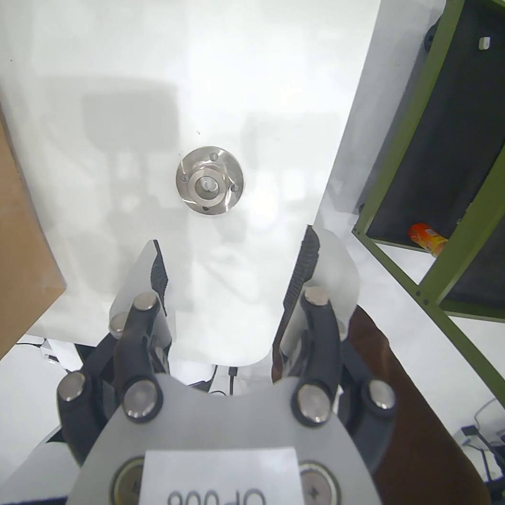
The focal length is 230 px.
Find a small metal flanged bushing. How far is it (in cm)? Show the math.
Position in the image: (210, 176)
Endpoints: (209, 146), (209, 214)
Size in pixels = 214 - 146 = 68 px
Actual size ≈ 5.4 cm
Distance = focal length · actual size / size in pixels = 230 · 5.4 / 68 = 18.3 cm
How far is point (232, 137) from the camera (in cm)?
17.6
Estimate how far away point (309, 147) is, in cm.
17.5
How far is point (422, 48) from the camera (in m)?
0.58
